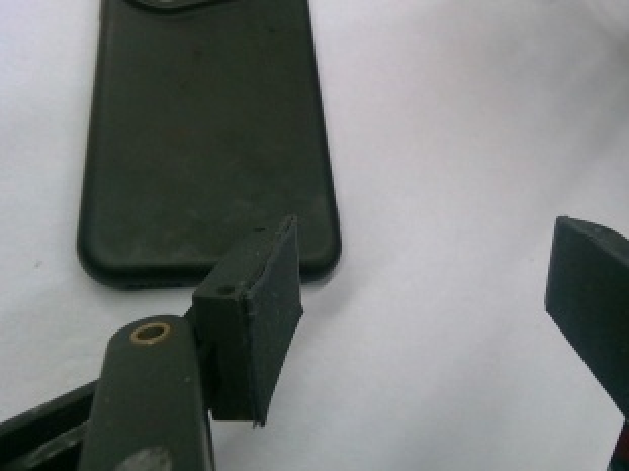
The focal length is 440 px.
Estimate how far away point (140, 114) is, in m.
0.142
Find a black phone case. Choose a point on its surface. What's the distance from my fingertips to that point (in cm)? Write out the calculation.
Where the fingertips would meet: at (419, 250), depth ≈ 11.2 cm
Black phone case: at (209, 158), depth ≈ 14.4 cm
Ahead = object depth - fingertip depth = 14.4 - 11.2 = 3.2 cm
Right of the fingertips ≈ -6.6 cm
Down from the fingertips ≈ -3.0 cm
Distance = sqrt(ahead^2 + right^2 + down^2) = sqrt(3.2^2 + (-6.6)^2 + (-3.0)^2) = 7.9 cm
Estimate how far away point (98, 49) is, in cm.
14.8
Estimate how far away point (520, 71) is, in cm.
24.7
